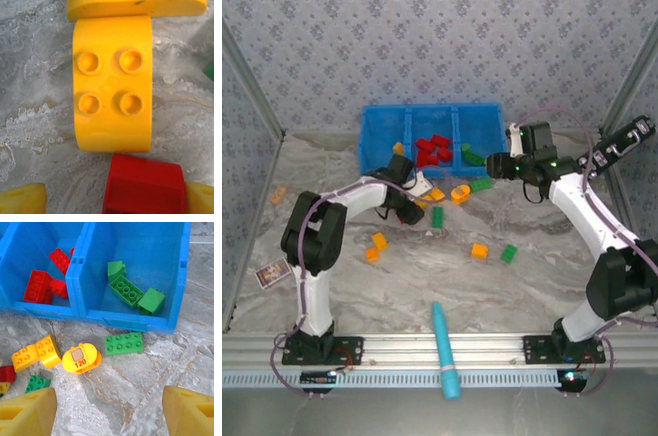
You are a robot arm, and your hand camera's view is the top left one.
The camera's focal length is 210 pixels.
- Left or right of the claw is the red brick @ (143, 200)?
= right
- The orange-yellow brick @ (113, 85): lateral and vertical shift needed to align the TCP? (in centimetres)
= right by 0, up by 5
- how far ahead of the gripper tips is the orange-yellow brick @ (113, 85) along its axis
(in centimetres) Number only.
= 1
